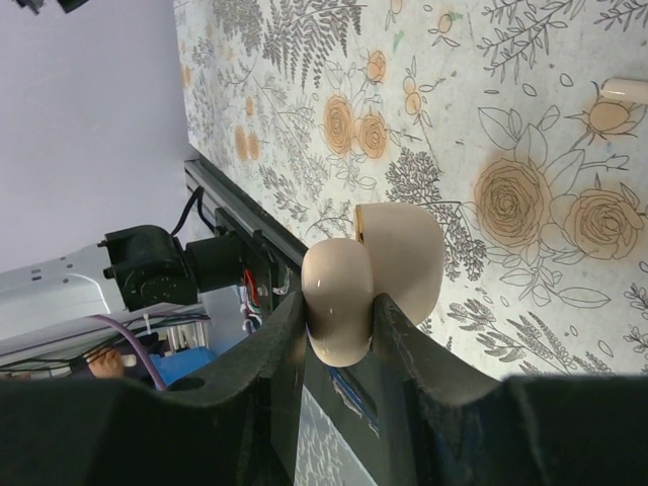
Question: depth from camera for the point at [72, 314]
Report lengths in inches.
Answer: The depth is 17.5 in.

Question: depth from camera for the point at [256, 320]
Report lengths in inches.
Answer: The depth is 22.0 in.

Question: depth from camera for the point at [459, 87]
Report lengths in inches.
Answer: The depth is 7.9 in.

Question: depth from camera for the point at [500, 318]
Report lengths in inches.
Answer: The depth is 8.1 in.

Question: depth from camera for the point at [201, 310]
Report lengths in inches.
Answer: The depth is 34.3 in.

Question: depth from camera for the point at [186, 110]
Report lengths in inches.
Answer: The depth is 26.8 in.

